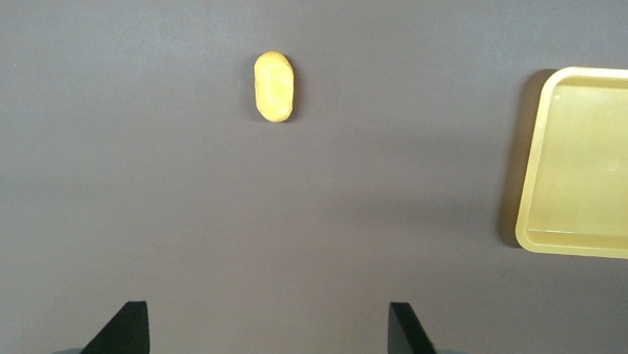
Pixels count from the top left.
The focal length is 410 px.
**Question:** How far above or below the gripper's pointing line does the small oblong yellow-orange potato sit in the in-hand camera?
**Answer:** From the hand camera's perspective, the small oblong yellow-orange potato is offset from the gripper centerline by 16.2 centimetres up.

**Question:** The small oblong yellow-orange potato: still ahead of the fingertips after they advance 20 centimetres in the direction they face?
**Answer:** yes

